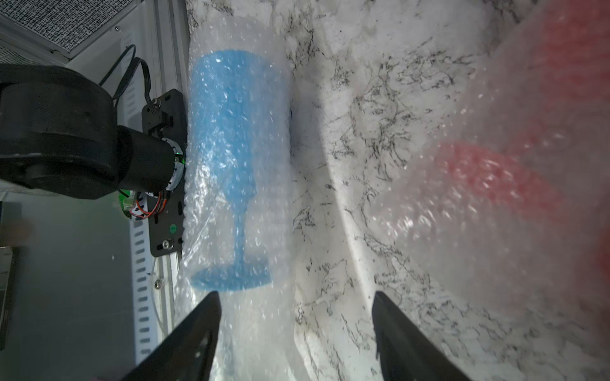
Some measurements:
> Of the surface at (59, 347) and the surface at (162, 277), which lies nearer to the camera?
The surface at (162, 277).
> From where the camera is, is the surface at (329, 193) the more distant one compared to the surface at (82, 360)? Yes or no?
No.
> What depth does the camera see the surface at (146, 202) at, in centimetres?
27.6 centimetres.
> Who's closer to the camera, the surface at (396, 309) or the surface at (439, 332)?
The surface at (396, 309).
